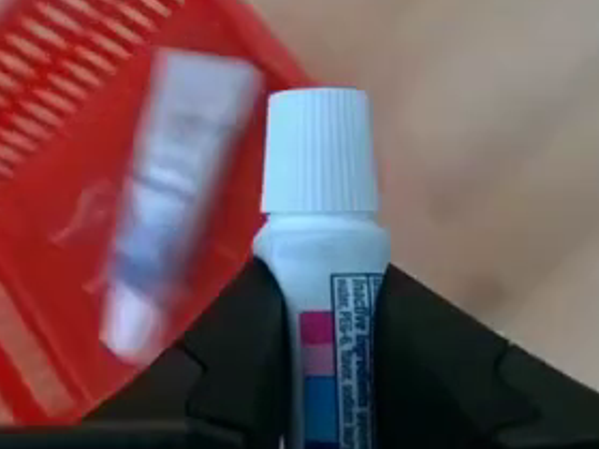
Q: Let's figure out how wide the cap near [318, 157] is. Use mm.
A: About 16 mm.
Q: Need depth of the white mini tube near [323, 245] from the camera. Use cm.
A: About 9.5 cm.
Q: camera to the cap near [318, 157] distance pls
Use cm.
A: About 10.0 cm.
